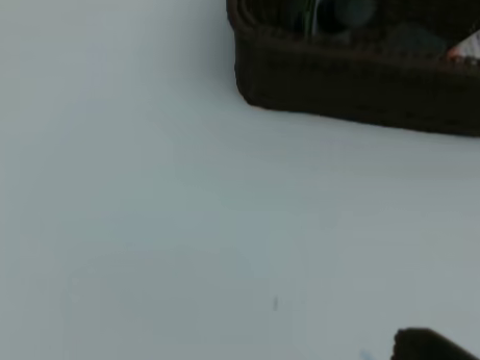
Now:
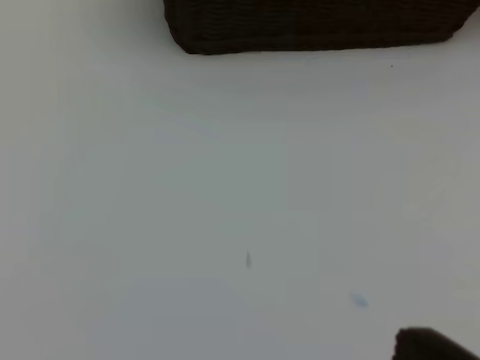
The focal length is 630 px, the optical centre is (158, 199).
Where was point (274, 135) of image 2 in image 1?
[316, 197]
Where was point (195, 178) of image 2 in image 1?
[240, 223]
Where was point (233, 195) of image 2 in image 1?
[272, 245]
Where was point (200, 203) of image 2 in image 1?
[241, 247]
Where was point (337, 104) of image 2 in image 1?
[377, 178]
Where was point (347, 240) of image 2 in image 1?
[366, 306]
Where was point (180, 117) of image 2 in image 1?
[235, 163]
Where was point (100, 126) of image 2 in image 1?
[162, 159]
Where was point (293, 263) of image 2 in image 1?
[315, 318]
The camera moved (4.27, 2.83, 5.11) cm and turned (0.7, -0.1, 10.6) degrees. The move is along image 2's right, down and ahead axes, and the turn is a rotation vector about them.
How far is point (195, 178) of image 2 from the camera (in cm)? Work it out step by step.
Same point in image 1: (240, 223)
Lens distortion: small
Corrected for the turn = (240, 223) rotated by (-0.7, 0.1, -10.6) degrees = (245, 215)
Parallax in x = 245 - 195 = 50 px
Pixels from centre = 245 - 158 = 87 px
Depth = (focal length * move right - pixels from centre * move ahead) / parallax = (630 * 4.27 - 87 * 5.11) / 50 = (2690.1 - 444.57) / 50 = 2245.53 / 50 = 44.9 cm
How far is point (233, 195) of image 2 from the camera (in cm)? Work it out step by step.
Same point in image 1: (272, 245)
Lens distortion: small
Corrected for the turn = (272, 245) rotated by (-0.7, 0.1, -10.6) degrees = (280, 231)
Parallax in x = 280 - 233 = 47 px
Pixels from centre = 280 - 158 = 122 px
Depth = (focal length * move right - pixels from centre * move ahead) / parallax = (630 * 4.27 - 122 * 5.11) / 47 = (2690.1 - 623.42) / 47 = 2066.68 / 47 = 44.0 cm
